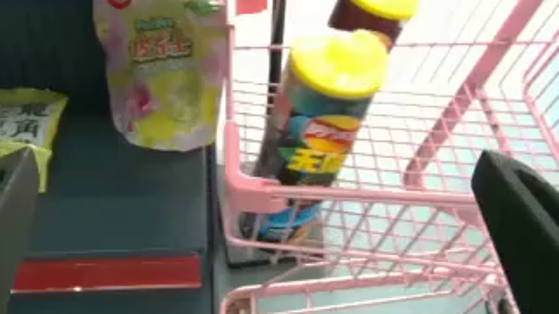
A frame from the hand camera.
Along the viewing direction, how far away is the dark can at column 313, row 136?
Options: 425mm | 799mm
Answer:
425mm
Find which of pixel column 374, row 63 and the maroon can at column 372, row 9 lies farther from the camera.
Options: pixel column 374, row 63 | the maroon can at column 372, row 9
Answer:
the maroon can at column 372, row 9
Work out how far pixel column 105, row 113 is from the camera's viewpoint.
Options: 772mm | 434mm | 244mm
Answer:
772mm
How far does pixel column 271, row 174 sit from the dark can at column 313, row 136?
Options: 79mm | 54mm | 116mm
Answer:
54mm
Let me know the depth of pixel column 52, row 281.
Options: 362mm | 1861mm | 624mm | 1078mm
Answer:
624mm
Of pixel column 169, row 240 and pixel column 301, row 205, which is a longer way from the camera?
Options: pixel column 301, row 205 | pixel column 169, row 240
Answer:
pixel column 169, row 240
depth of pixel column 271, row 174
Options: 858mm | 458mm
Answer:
458mm
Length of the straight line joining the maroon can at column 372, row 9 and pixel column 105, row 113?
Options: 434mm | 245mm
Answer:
434mm
